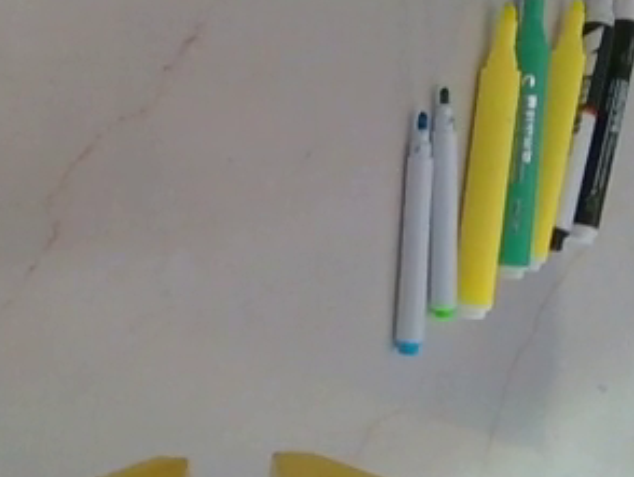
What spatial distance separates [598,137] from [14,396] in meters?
0.315

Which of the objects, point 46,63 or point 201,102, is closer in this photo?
point 46,63

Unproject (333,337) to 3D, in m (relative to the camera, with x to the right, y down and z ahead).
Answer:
(0.005, 0.033, 0.289)

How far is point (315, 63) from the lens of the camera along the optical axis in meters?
0.259

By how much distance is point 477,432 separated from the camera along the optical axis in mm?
389

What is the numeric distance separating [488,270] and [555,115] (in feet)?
0.260

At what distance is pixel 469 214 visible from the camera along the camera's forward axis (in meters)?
0.340

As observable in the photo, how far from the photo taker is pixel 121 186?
20.6cm

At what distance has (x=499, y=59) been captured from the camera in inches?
13.30

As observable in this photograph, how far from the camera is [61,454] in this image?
0.205 m

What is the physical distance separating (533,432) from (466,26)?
0.215 meters

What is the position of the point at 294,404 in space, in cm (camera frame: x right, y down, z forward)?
(-0.8, 5.3, 27.7)

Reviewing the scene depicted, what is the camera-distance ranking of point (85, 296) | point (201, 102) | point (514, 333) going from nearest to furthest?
point (85, 296)
point (201, 102)
point (514, 333)

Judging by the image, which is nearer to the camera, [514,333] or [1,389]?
[1,389]

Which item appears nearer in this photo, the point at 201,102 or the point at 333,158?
the point at 201,102

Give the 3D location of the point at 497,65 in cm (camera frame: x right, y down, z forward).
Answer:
(6.9, -6.8, 33.7)

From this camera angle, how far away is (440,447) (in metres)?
0.363

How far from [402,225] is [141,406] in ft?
0.420

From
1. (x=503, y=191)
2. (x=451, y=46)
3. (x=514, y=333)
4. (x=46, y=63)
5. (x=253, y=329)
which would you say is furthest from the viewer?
(x=514, y=333)

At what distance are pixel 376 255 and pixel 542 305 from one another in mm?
152

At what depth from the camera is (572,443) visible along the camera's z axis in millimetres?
488

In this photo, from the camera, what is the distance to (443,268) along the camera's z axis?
32.9 cm

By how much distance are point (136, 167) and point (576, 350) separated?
327 mm
